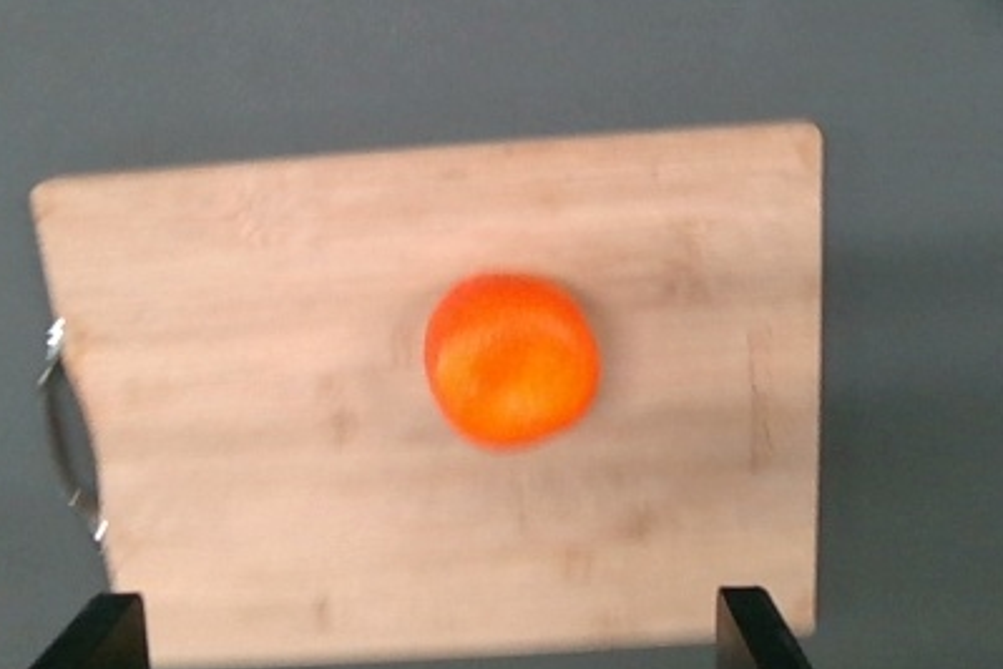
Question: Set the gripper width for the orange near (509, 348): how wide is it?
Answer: 6.5 centimeters wide.

